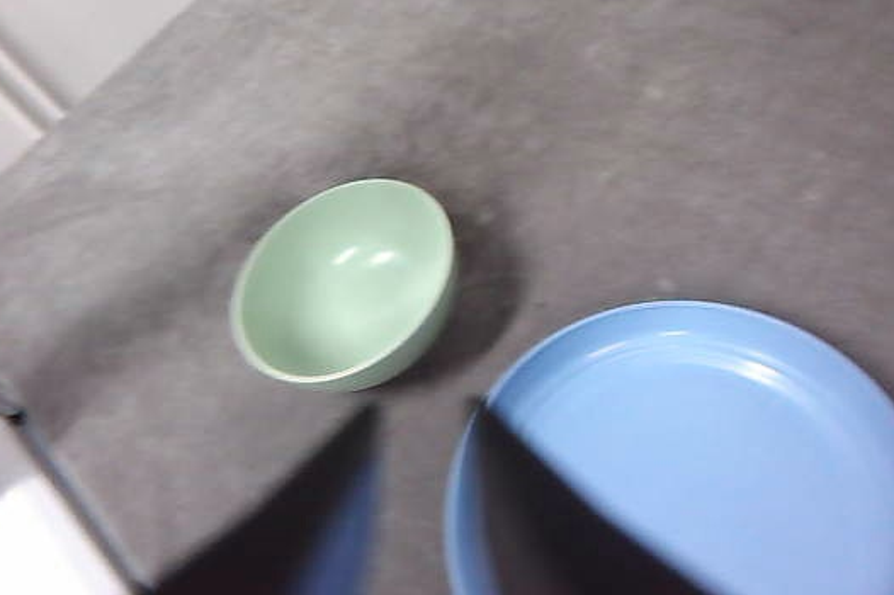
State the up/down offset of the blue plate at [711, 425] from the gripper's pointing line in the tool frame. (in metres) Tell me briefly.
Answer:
Around 0.140 metres down, I think.
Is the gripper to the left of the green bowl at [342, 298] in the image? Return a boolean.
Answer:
False
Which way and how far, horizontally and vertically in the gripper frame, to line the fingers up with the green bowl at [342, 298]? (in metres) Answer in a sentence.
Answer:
Move 0.051 metres left and 0.139 metres down.
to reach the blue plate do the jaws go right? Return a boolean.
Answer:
True
